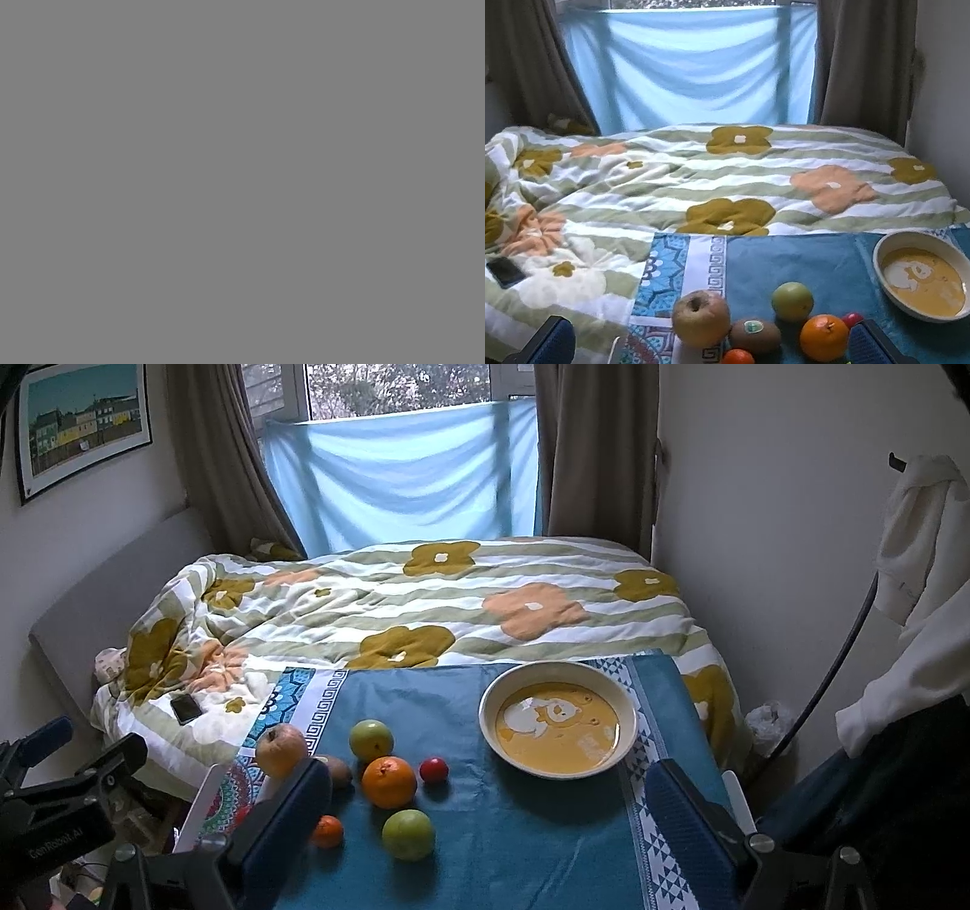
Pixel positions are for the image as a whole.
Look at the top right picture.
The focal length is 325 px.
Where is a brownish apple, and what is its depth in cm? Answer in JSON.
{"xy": [701, 318], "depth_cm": 35.8}
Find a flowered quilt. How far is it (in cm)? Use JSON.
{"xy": [715, 185], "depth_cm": 106.6}
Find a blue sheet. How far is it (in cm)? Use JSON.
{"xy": [689, 63], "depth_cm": 152.3}
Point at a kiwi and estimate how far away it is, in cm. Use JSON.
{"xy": [755, 335], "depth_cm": 36.4}
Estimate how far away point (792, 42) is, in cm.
145.3
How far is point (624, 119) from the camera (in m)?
1.69
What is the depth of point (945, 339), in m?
0.36
